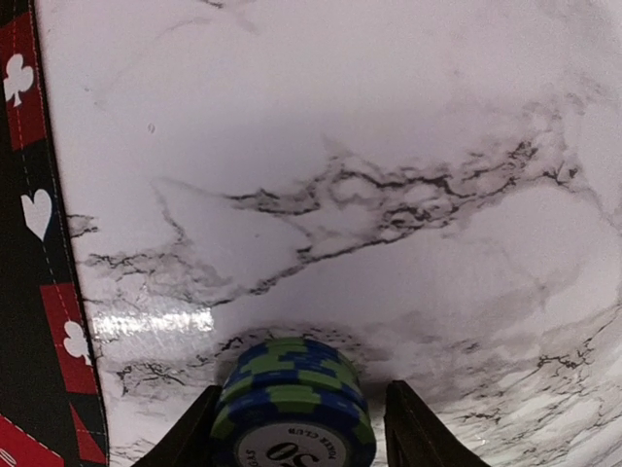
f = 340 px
**Which of point <125, 382> and point <466, 22> is the camera farther from?
(A) point <466, 22>
(B) point <125, 382>**
(B)

**How distant is point <447, 206> from point <125, 382>?
(A) 22 centimeters
(B) 11 centimeters
(C) 6 centimeters
(D) 3 centimeters**
(B)

**What depth does the camera see point <252, 279> at?
(A) 8 centimeters
(B) 5 centimeters
(C) 3 centimeters**
(A)

**What's the depth of point <286, 268> in this frame?
(A) 5 centimeters
(B) 4 centimeters
(C) 13 centimeters
(D) 8 centimeters**
(D)

**Let me know the depth of point <224, 213>.
(A) 6 centimeters
(B) 3 centimeters
(C) 8 centimeters
(D) 4 centimeters**
(C)

